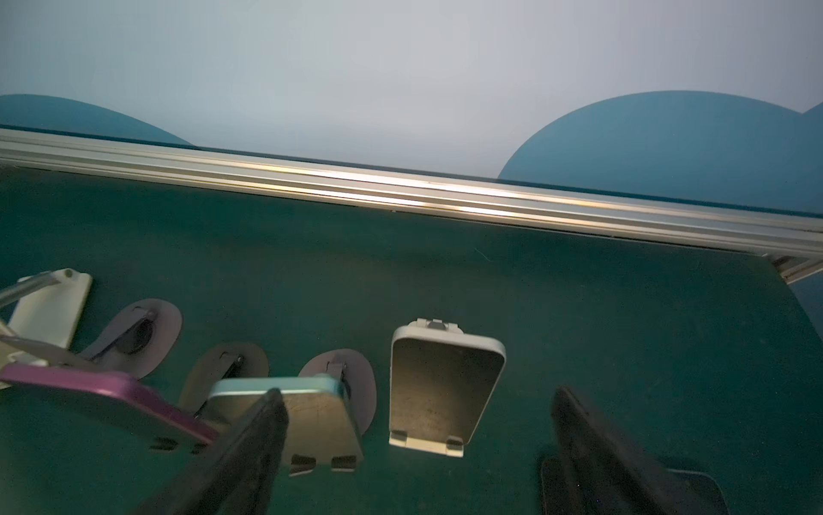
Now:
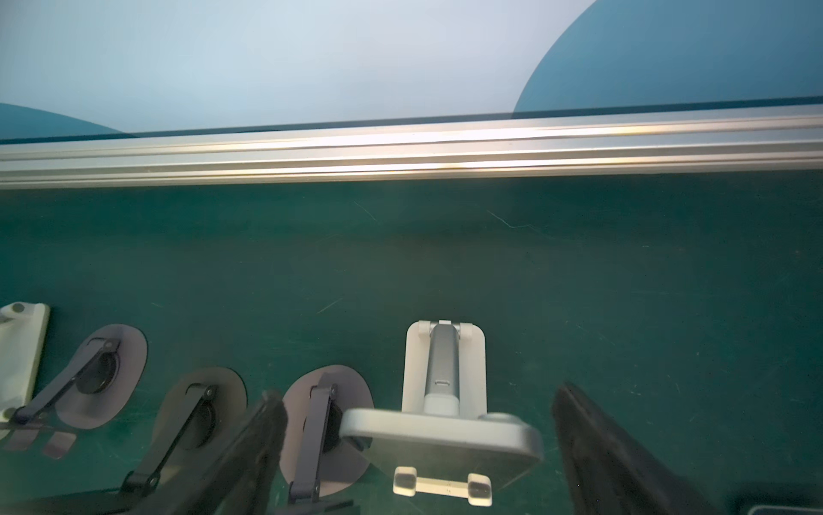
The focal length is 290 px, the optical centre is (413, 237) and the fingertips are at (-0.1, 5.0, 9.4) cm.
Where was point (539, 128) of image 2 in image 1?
[515, 192]
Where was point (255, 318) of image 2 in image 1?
[280, 306]
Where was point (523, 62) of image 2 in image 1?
[508, 147]
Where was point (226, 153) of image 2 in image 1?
[263, 172]
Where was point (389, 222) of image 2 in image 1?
[394, 245]
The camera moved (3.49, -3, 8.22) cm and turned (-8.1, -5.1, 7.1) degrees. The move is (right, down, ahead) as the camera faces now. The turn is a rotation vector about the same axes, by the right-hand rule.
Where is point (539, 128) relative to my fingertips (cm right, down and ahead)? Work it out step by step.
In image 1: (515, 192)
Lens distortion: small
With the camera's turn undone = (515, 192) rotated by (8.1, 5.1, -7.1) degrees = (540, 131)
Shift in y = 131 − 128 = 3 px, too small to triangulate
Depth ≈ 21.4 cm
Right of the camera ≈ 9.2 cm
Down from the camera ≈ -7.5 cm
From the fingertips = (right, down, depth) − fingertips = (9.2, -7.5, 21.4) − (-0.1, 5.0, 9.4) = (9.3, -12.5, 12.0) cm
Between the fingers? no
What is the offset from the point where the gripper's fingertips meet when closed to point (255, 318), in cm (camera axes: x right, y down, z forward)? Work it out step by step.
In image 1: (280, 306)
Lens distortion: small
With the camera's turn undone = (280, 306) rotated by (8.1, 5.1, -7.1) degrees = (319, 276)
Shift in x = 319 − 255 = 64 px
Pixels from centre = 319 − 413 = -94 px
Depth = (focal length × move right − pixels from centre × move ahead) ÷ shift = (290 × 3.49 − (-94) × 8.22) ÷ 64 = (1012.1 − (-772.68)) ÷ 64 = 1784.78 ÷ 64 = 27.9 cm
Right of the camera ≈ -15.3 cm
Down from the camera ≈ 7.3 cm
From the fingertips = (right, down, depth) − fingertips = (-15.3, 7.3, 27.9) − (-0.1, 5.0, 9.4) = (-15.2, 2.3, 18.5) cm
Between the fingers? no
